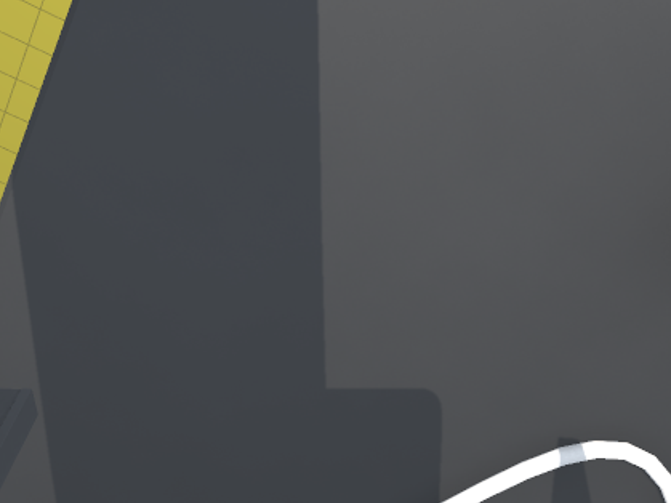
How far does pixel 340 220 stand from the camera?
0.22m

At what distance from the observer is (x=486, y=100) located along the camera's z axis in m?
0.21

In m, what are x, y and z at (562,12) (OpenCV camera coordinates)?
(0.052, -0.055, 0.194)

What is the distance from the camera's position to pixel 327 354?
0.802ft

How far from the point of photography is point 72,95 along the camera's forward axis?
21.2 centimetres

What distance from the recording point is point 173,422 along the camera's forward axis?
0.26 meters

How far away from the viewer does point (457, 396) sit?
0.25 m

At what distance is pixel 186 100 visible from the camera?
210mm

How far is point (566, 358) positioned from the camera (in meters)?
0.24

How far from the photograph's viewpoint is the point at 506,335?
0.24 m
